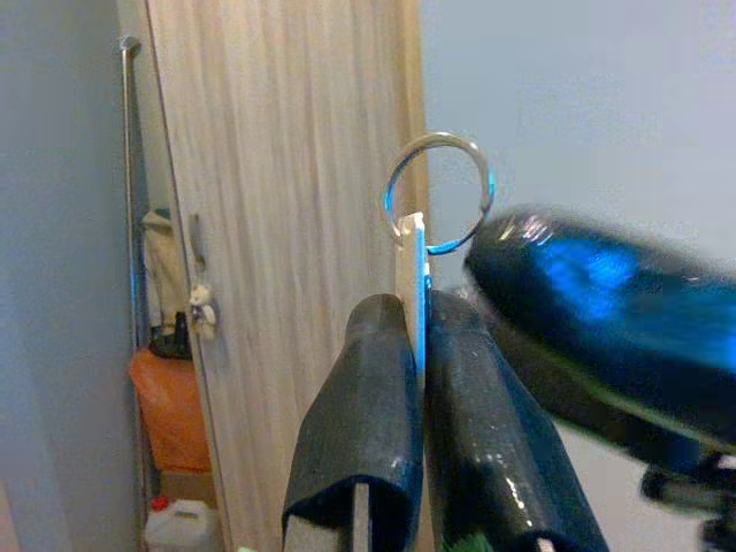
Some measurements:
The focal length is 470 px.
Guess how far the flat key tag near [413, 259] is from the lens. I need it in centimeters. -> approximately 8.3 centimeters
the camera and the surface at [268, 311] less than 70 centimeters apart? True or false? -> false
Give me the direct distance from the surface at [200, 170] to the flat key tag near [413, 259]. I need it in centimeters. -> approximately 83.5 centimeters
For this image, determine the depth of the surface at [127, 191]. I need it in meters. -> approximately 1.046 meters
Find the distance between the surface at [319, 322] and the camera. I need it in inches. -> approximately 34.1 inches
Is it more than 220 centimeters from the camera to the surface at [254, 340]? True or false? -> false
